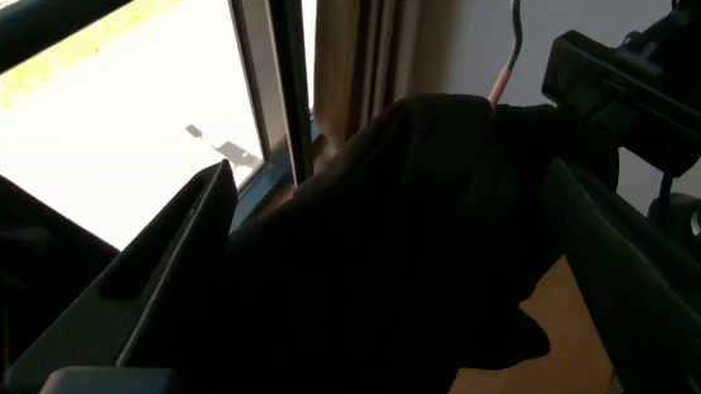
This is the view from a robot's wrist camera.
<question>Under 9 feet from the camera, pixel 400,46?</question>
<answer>Yep</answer>
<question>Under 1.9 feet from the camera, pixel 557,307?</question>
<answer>Nope</answer>
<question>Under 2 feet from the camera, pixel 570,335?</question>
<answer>Nope</answer>
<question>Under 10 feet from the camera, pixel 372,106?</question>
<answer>Yep</answer>
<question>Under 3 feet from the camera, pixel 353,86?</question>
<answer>Nope</answer>
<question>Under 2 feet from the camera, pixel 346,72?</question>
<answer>Nope</answer>
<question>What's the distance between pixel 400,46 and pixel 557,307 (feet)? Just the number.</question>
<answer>3.2</answer>
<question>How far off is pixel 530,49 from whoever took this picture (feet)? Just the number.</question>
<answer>3.9</answer>
